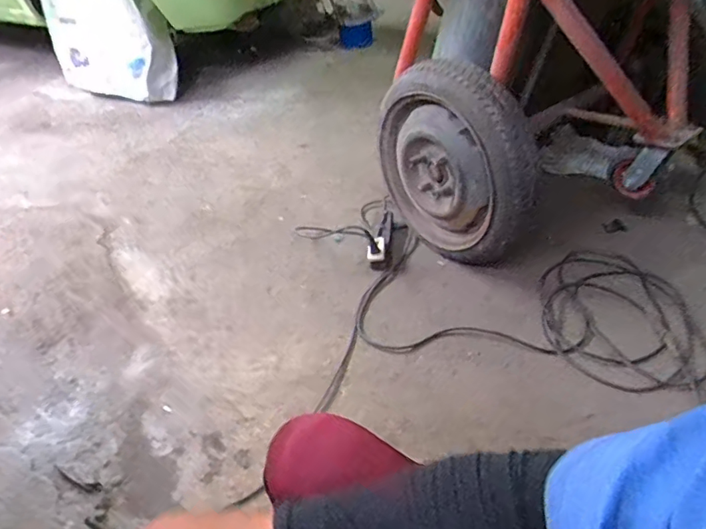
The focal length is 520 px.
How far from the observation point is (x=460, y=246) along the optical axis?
4.100 ft

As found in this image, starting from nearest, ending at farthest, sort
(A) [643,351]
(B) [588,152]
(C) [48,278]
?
(A) [643,351]
(C) [48,278]
(B) [588,152]

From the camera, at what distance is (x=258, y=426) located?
3.325ft

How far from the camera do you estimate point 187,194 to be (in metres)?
1.655

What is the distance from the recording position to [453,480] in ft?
1.283

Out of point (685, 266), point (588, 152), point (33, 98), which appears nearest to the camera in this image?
point (685, 266)

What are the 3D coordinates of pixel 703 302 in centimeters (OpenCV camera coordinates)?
(80.8, 8.8, 118.9)

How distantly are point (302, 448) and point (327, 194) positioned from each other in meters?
1.162

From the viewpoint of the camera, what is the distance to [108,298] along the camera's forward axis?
4.277ft

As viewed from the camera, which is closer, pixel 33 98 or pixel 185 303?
pixel 185 303

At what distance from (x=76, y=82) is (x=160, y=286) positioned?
146.3cm

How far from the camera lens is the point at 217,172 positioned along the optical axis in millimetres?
1739

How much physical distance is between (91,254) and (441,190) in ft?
3.228

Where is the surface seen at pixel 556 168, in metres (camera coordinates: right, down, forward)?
(0.620, -0.292, 1.570)

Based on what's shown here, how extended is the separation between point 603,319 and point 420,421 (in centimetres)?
47.9

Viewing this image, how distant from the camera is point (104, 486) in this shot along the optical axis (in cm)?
94.1

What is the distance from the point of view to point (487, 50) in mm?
1284

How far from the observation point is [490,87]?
104.6 cm

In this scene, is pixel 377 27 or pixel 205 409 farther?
pixel 377 27

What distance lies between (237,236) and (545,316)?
833 millimetres

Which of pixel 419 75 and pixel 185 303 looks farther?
pixel 185 303

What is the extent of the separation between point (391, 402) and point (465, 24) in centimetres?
89.9

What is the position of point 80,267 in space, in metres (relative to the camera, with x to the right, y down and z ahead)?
(-0.744, 0.008, 1.407)
